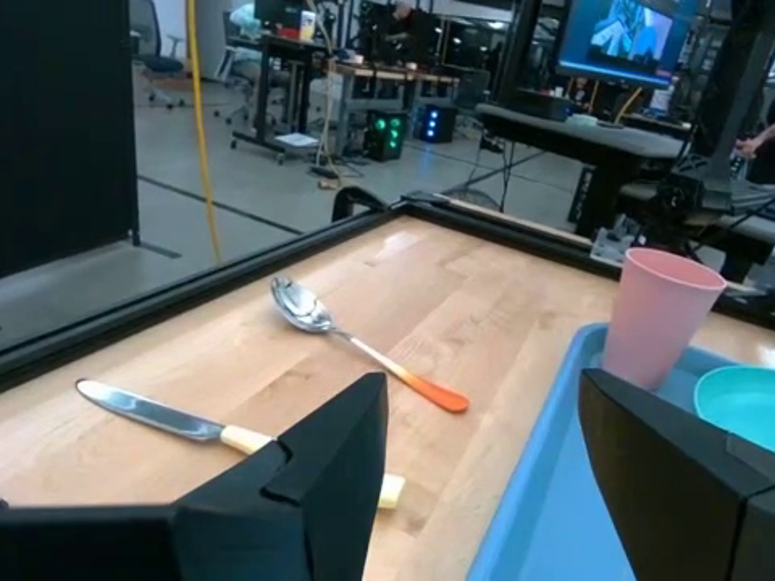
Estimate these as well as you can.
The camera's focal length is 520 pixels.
Would pulling the cup to the right bring it closer to the centre of the photo?
=> no
Would telling the robot to swing its gripper rightward in the camera frame send it toward it or away from it, with respect to the cup?
=> toward it
